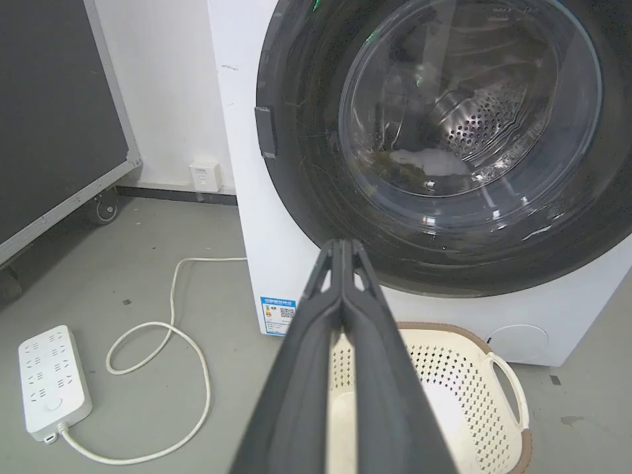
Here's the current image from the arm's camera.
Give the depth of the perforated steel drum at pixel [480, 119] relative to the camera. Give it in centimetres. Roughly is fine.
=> 40 centimetres
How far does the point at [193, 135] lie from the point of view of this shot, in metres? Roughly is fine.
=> 1.10 metres
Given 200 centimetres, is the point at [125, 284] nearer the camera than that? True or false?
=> true
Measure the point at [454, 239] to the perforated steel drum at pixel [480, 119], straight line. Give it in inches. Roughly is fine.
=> 7 inches
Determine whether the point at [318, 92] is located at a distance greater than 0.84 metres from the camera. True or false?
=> false
